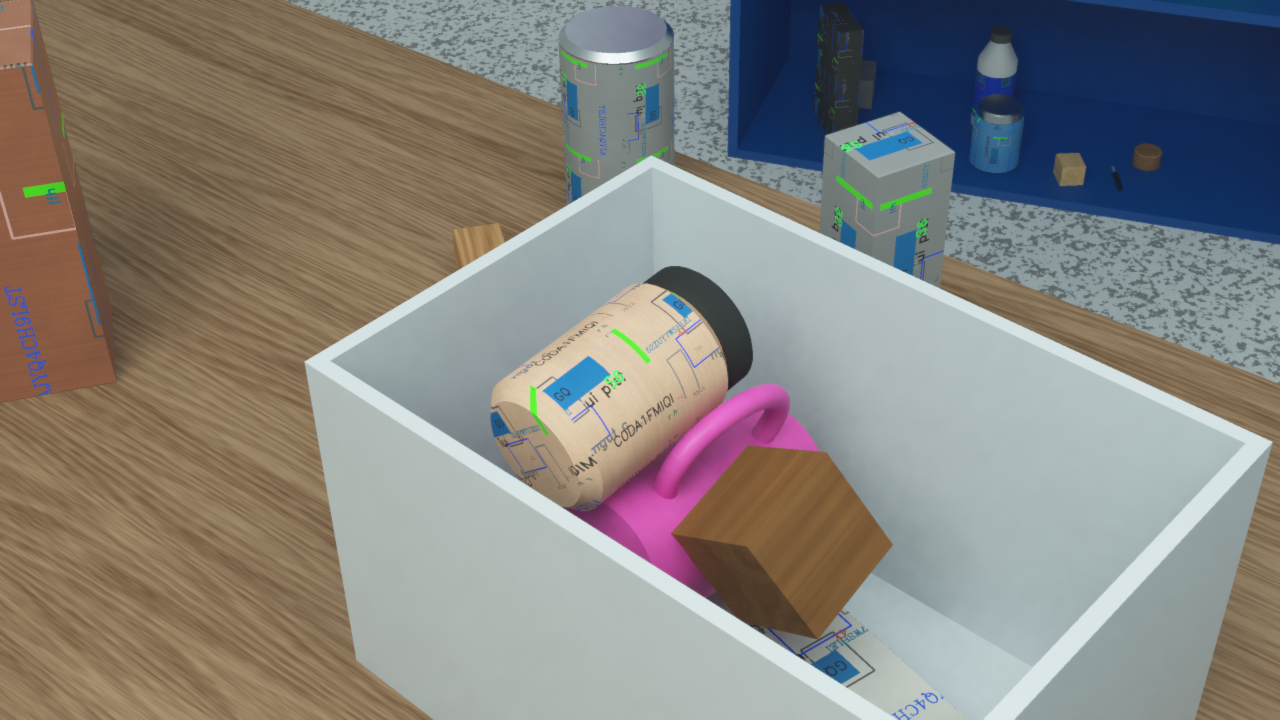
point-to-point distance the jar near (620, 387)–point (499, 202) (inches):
17.3
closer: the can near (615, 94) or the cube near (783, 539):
cube
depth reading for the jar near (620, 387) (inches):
25.2
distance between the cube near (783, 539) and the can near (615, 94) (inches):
15.7
